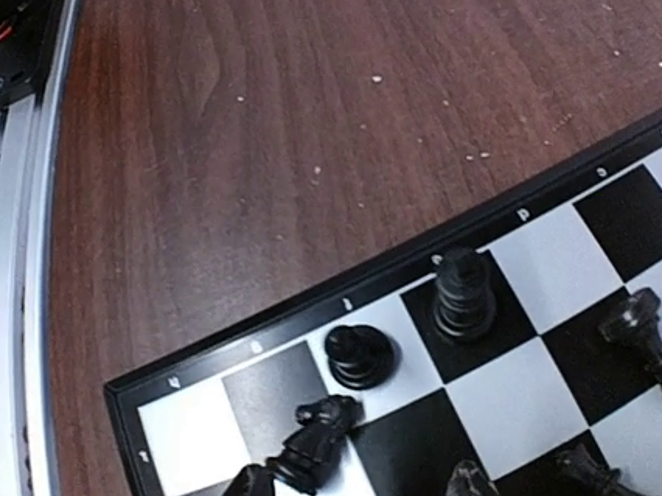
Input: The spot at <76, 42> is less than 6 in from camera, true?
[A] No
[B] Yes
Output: A
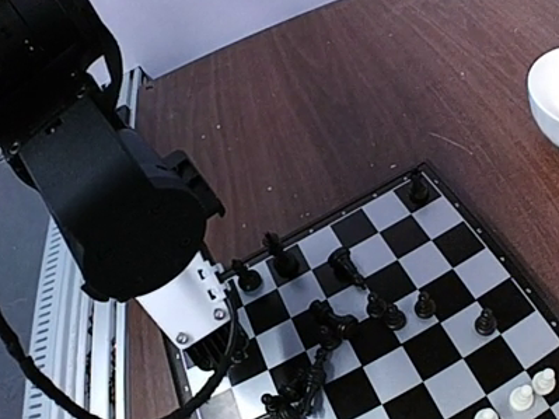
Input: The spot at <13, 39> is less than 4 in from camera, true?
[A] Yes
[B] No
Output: B
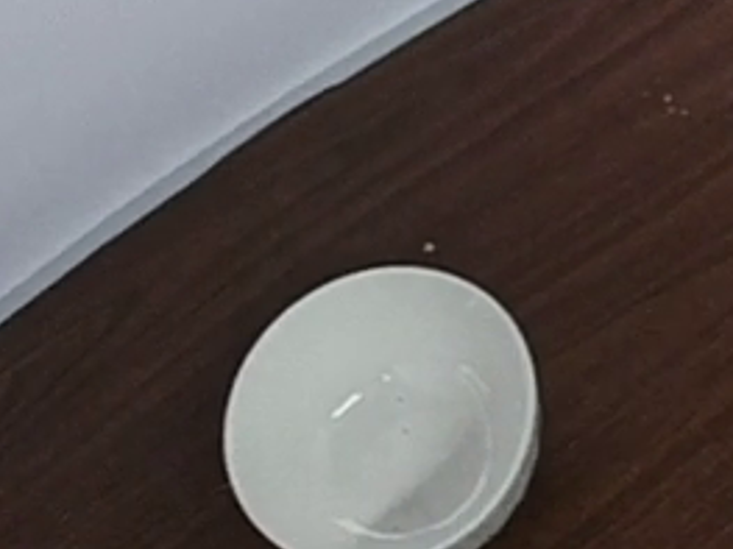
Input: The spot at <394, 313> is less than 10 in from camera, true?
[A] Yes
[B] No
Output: B
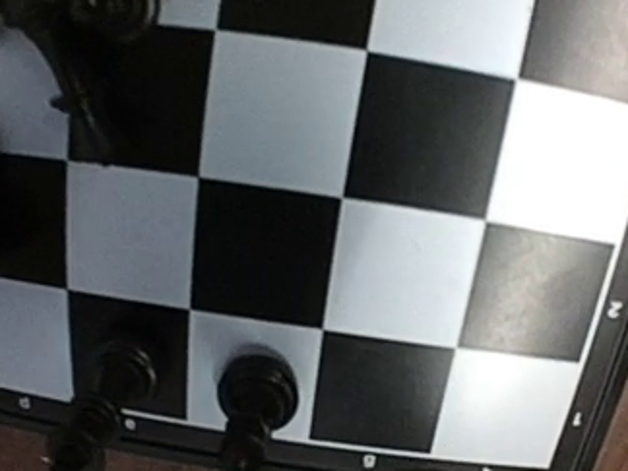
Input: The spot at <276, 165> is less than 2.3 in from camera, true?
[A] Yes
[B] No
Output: B
